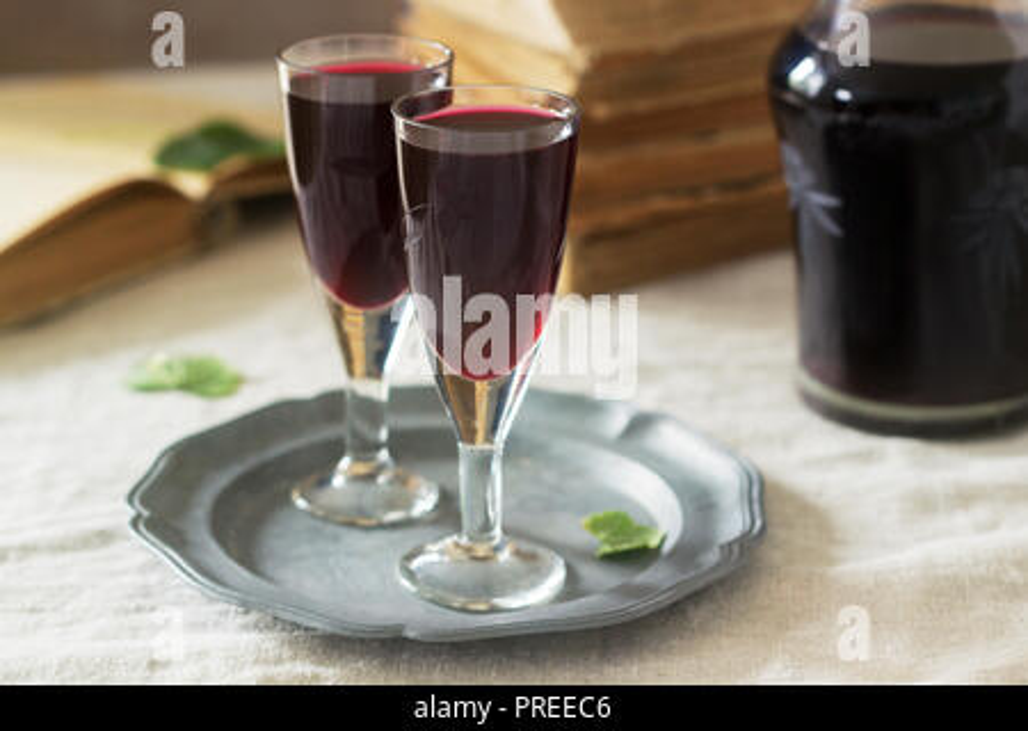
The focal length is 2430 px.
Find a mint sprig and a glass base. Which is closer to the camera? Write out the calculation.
Mint sprig: at (215, 147), depth: about 102.3 cm
Glass base: at (483, 574), depth: about 71.0 cm
Depths: 71.0 < 102.3
Closer: glass base
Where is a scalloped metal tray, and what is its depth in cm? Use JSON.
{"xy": [544, 505], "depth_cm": 76.5}
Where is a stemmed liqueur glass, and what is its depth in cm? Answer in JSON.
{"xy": [485, 307], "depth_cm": 67.2}
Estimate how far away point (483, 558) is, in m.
0.718
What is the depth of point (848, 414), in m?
0.816
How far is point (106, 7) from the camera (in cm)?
129.3
